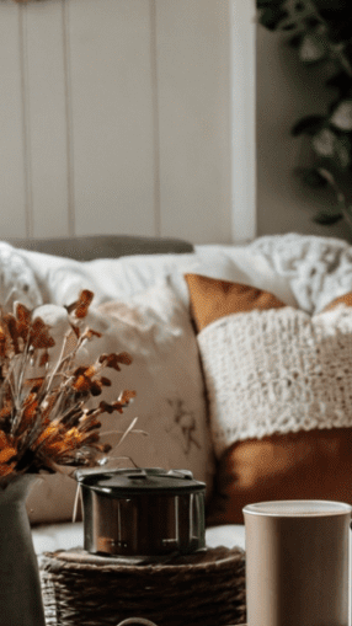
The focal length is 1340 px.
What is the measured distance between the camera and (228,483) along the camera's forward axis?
7.42ft

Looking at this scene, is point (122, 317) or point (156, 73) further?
point (156, 73)

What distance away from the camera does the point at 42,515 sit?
2.18 metres

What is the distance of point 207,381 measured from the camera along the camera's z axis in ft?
7.71

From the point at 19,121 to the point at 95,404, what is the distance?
121 cm

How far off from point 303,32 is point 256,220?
1.64 ft

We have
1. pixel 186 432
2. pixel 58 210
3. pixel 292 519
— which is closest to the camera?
pixel 292 519

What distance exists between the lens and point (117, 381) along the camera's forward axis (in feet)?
7.32

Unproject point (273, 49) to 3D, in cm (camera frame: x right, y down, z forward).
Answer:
(26, -70, 363)

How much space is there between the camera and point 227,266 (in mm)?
2604

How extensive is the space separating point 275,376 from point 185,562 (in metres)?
0.95

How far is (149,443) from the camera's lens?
2.22 metres

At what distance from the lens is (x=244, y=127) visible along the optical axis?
3572 millimetres

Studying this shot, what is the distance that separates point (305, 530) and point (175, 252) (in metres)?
1.84

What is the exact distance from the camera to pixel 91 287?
8.13 feet

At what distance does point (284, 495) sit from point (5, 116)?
4.47 feet

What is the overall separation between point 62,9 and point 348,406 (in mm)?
1434

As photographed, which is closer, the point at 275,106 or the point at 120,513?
the point at 120,513

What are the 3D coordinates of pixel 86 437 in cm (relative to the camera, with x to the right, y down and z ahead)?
(-9, 13, 135)

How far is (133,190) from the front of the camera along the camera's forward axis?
341 centimetres

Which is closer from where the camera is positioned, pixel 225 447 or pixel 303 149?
pixel 225 447

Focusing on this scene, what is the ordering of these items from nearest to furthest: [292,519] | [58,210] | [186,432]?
[292,519], [186,432], [58,210]

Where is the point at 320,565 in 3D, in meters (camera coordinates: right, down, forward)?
(0.13, 0.23, 1.20)
